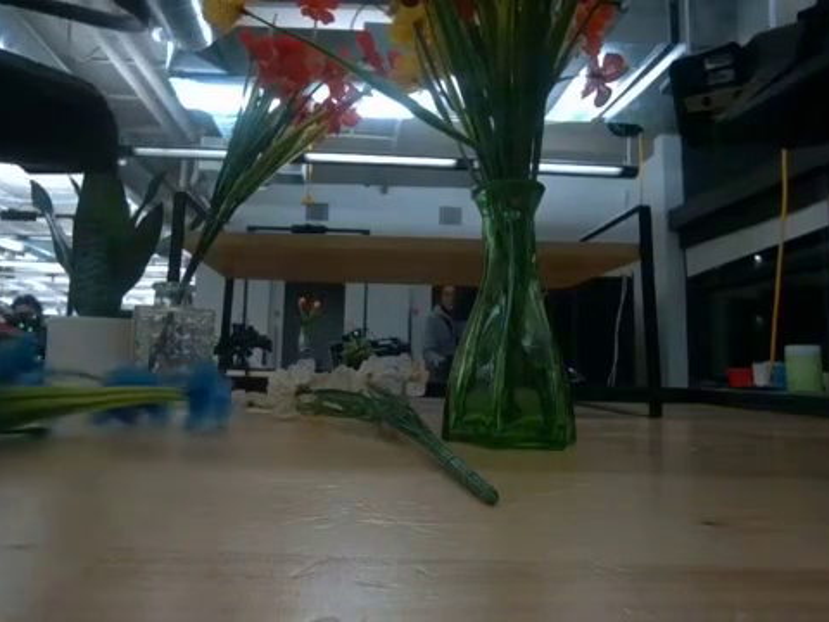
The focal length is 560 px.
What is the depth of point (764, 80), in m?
0.261
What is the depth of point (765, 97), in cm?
24.2
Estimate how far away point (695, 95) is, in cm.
34.1
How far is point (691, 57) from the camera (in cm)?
32.2
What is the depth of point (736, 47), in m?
0.306
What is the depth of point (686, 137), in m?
0.347
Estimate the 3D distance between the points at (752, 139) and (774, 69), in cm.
5.3
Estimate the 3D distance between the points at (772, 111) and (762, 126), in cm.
0.7
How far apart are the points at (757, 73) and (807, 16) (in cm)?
3.6
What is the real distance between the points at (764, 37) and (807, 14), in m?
0.029
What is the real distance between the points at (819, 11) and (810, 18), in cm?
0.4
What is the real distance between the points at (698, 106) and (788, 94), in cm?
10.8
